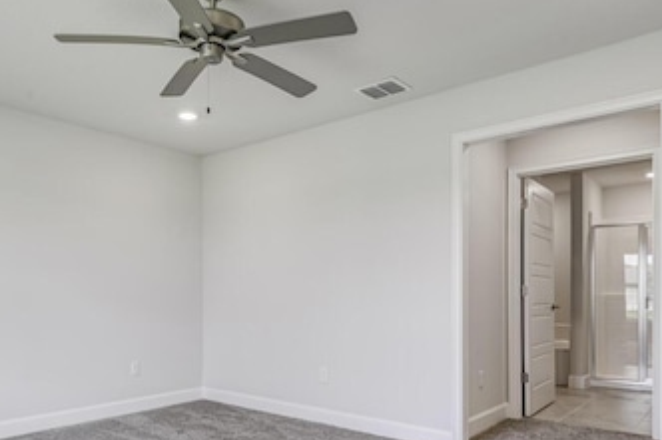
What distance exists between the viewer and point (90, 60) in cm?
332

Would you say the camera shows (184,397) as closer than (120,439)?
No

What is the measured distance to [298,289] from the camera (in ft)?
15.7

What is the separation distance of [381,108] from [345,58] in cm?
101

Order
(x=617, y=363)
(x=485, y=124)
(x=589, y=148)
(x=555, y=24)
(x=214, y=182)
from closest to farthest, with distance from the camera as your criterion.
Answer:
(x=555, y=24) < (x=485, y=124) < (x=589, y=148) < (x=214, y=182) < (x=617, y=363)

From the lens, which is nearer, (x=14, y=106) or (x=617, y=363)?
(x=14, y=106)

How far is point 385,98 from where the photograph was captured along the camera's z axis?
13.9ft

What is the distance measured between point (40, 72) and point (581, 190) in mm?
6020

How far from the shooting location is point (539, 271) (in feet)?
17.8

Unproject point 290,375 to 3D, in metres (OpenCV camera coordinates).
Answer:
(-0.39, 1.43, 4.73)

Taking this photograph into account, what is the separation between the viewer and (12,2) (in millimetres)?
2677

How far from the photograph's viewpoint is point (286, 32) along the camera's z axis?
2.36 m

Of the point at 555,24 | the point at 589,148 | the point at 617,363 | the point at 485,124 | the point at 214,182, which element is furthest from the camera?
the point at 617,363

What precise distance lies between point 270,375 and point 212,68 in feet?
9.11

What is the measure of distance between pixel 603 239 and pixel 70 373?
21.6 ft

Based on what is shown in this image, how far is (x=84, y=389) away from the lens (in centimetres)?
426

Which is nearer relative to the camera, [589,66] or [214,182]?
[589,66]

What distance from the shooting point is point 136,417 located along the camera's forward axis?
4.42m

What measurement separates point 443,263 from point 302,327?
144cm

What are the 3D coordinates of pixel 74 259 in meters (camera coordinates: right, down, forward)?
(-2.21, 0.35, 4.36)

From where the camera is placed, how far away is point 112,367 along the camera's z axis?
4.52 m

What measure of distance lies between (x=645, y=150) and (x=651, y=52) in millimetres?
1265

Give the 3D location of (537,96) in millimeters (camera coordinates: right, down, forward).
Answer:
(1285, -758, 3743)
